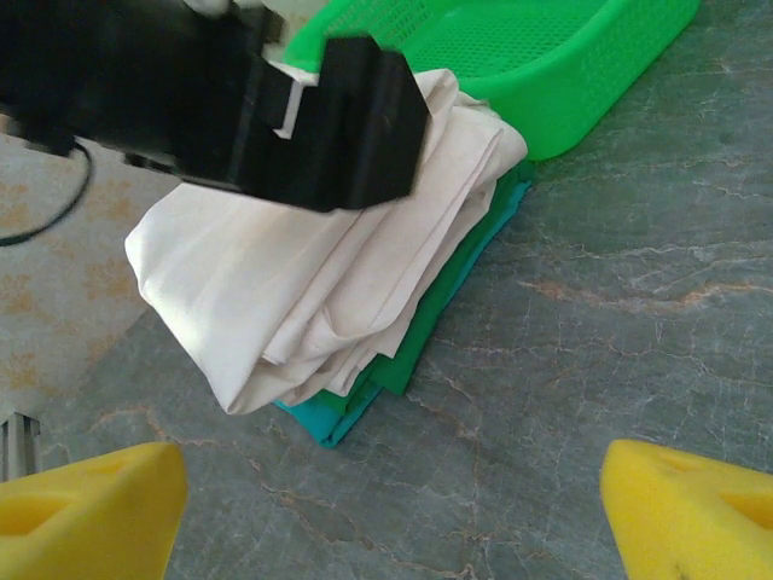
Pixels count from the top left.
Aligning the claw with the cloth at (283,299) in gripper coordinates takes 5.5cm to the left and 3.7cm down.
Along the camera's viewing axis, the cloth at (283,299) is 23.7cm out.
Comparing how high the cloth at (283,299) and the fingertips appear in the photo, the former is higher.
